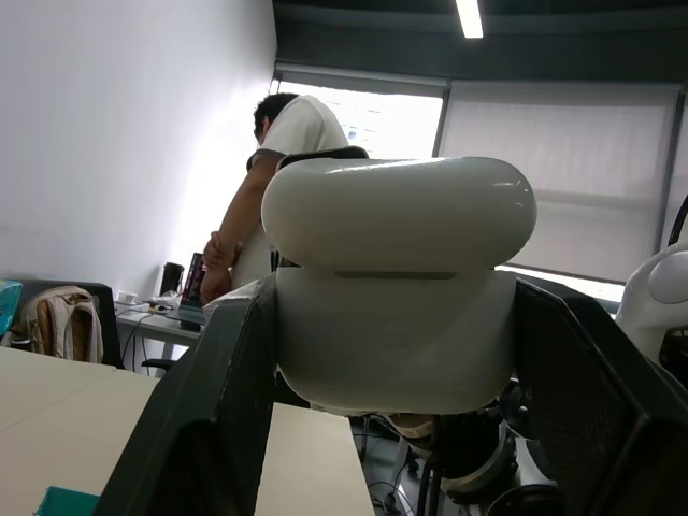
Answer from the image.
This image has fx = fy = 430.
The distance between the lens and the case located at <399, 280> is 0.091 m.
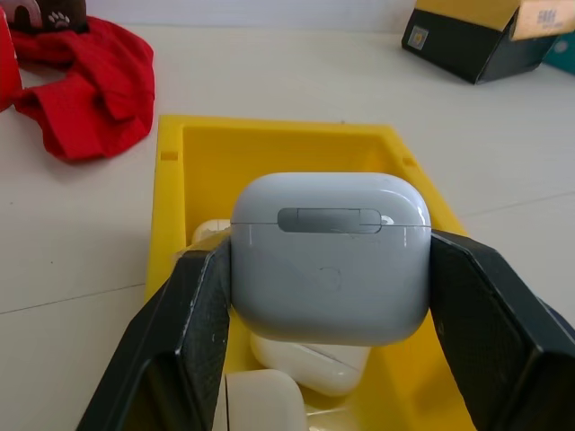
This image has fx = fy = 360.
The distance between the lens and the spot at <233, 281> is 0.091 m.
